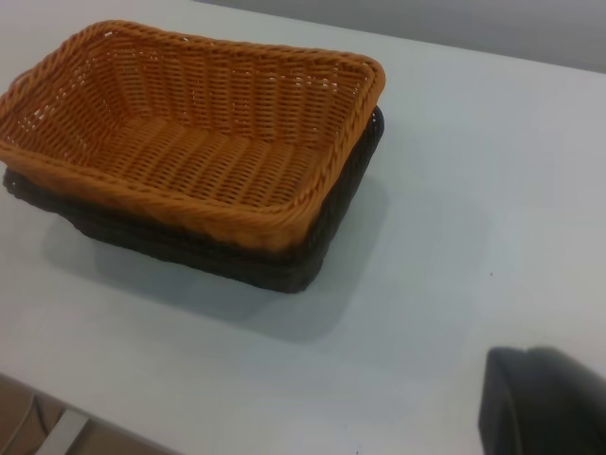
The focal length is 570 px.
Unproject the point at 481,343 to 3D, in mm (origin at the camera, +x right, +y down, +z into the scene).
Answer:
(130, 79, 412)

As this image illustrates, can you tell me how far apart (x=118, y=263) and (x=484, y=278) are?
0.966 ft

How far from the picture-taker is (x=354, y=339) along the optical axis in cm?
41.9

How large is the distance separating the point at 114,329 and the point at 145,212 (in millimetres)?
113

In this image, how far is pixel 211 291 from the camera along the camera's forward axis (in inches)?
17.81

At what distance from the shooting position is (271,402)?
0.394 metres

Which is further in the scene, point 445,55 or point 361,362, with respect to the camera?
point 445,55

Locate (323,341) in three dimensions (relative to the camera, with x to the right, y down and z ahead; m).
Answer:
(0.018, 0.080, 0.420)

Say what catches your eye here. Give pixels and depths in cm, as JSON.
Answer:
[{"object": "brown basket", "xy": [199, 161], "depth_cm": 51.3}]

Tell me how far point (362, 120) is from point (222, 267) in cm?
14.2

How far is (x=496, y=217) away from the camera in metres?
0.482

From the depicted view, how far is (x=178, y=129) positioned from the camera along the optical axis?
542mm

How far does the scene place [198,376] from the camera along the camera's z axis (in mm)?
409

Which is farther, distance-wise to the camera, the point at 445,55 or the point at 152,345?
the point at 445,55

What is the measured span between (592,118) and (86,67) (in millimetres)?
464

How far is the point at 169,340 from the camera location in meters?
0.429

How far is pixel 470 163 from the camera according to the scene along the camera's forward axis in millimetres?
522
